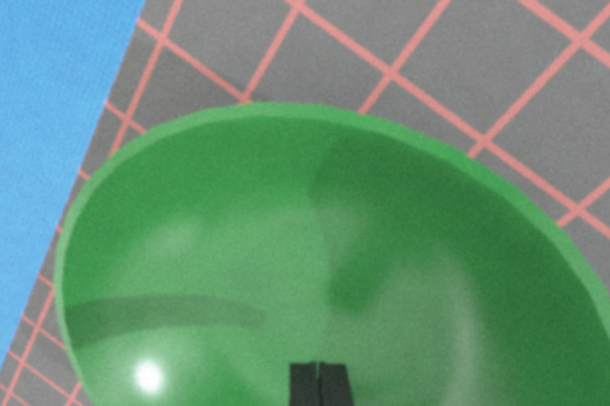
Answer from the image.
vertical aim offset for the bowl at (358, 282), gripper frame: up 1.1 in
the bowl at (358, 282) along-axis offset from fingertips: 0.5 in
sideways offset of the bowl at (358, 282) from fingertips: right 0.6 in
